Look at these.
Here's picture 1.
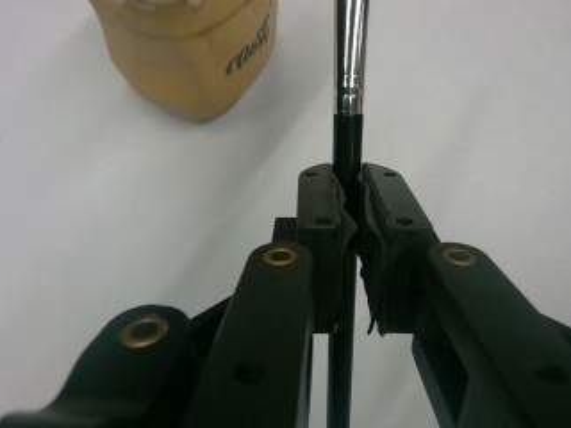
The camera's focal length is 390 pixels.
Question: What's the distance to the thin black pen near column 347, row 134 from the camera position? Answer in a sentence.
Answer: From the lens, the thin black pen near column 347, row 134 is about 9.0 centimeters away.

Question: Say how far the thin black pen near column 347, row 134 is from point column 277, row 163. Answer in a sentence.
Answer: In the real scene, the thin black pen near column 347, row 134 and point column 277, row 163 are separated by 11.1 centimeters, point to point.

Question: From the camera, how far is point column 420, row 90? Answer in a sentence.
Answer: Measured from the camera, point column 420, row 90 is 20.8 centimeters away.

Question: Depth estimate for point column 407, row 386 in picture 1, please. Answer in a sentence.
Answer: In camera coordinates, point column 407, row 386 in picture 1 has a depth of 17.0 centimeters.

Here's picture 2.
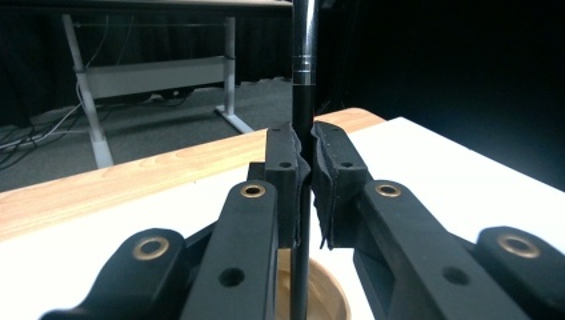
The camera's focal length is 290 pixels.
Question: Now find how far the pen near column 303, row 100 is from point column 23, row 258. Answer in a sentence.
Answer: The vector from point column 23, row 258 to the pen near column 303, row 100 has a length of 25.5 centimeters.

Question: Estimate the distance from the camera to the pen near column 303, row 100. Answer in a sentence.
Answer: The pen near column 303, row 100 lies at roughly 9.7 centimeters from the camera.

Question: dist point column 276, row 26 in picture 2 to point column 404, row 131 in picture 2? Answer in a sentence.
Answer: The Euclidean distance from point column 276, row 26 in picture 2 to point column 404, row 131 in picture 2 measures 207.0 centimeters.

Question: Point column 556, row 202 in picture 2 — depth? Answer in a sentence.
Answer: Relative to the camera, point column 556, row 202 in picture 2 sits at a depth of 35.7 centimeters.

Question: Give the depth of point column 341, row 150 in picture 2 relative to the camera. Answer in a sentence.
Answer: From the lens, point column 341, row 150 in picture 2 is about 9.1 centimeters away.

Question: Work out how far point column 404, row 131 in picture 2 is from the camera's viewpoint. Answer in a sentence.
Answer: The z-distance from the camera to point column 404, row 131 in picture 2 is 48.2 centimeters.

